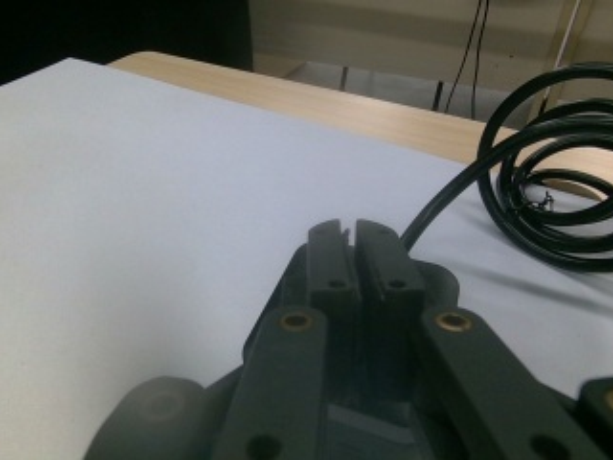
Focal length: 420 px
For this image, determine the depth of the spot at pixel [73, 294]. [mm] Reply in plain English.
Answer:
From the viewpoint of this photo, the spot at pixel [73, 294] is 222 millimetres away.
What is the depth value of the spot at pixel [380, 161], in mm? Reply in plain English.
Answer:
Looking through the camera, the spot at pixel [380, 161] is about 289 millimetres away.
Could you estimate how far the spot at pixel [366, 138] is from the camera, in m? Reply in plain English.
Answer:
Relative to the camera, the spot at pixel [366, 138] sits at a depth of 0.311 metres.
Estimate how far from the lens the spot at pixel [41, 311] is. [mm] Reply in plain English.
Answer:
The camera sees the spot at pixel [41, 311] at a depth of 215 millimetres.
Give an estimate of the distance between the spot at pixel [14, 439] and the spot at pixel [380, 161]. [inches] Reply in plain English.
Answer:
The distance separating the spot at pixel [14, 439] and the spot at pixel [380, 161] is roughly 9.7 inches.
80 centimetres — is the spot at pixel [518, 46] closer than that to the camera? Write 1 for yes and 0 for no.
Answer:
0
